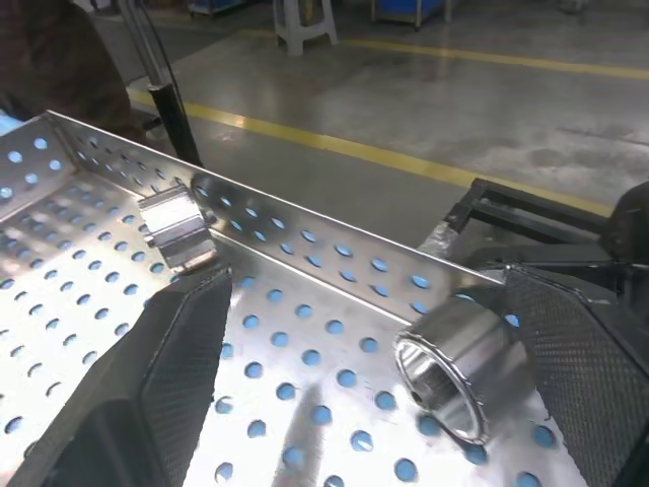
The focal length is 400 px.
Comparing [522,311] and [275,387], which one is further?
[275,387]

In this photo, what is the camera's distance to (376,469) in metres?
0.120

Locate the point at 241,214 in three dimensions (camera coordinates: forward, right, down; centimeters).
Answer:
(18.9, -3.8, -1.4)

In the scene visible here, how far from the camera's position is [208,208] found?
202 mm

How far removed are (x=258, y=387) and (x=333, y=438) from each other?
1.26 inches

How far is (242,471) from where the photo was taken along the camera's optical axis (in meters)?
0.123

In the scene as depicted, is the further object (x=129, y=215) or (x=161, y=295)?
(x=129, y=215)

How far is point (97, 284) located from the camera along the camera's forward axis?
188 millimetres

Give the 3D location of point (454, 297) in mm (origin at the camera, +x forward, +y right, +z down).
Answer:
(136, 45, 19)

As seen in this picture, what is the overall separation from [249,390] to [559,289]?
0.104 m

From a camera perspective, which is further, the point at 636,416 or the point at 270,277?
the point at 270,277

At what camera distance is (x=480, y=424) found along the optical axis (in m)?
0.117

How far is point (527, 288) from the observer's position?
93mm

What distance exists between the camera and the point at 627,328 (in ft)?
0.221

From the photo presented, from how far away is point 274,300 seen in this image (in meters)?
0.169

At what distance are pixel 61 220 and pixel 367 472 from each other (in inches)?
8.41

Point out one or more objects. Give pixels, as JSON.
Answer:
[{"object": "bare concrete floor", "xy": [426, 91]}]

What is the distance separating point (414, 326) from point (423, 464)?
42 mm
